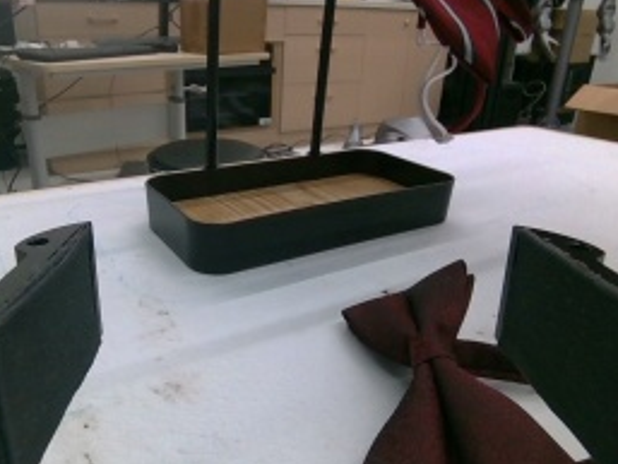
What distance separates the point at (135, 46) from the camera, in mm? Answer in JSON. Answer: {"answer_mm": 1586}
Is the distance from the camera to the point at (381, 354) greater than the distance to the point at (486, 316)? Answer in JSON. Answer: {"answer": false}
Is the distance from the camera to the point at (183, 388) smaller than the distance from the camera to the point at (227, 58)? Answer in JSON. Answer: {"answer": true}
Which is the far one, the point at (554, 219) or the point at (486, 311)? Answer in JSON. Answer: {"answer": "point at (554, 219)"}
